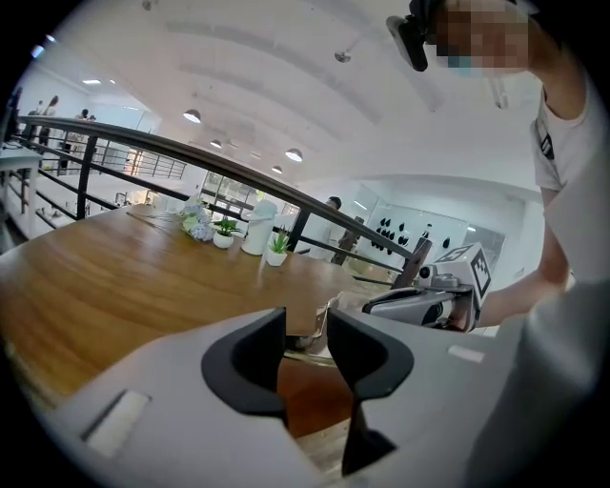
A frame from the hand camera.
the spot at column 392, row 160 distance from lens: 2.20 metres
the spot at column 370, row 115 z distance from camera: 2.45 metres
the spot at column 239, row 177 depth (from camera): 0.60 metres
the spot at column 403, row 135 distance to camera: 2.04 metres
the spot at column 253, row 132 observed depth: 4.33 metres
